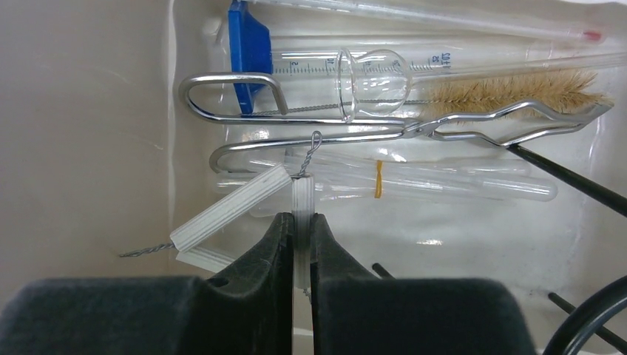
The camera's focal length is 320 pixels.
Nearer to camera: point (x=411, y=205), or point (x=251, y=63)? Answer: Point (x=251, y=63)
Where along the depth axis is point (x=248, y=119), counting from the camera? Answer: Approximately 0.183 metres
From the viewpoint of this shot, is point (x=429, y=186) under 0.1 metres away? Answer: No
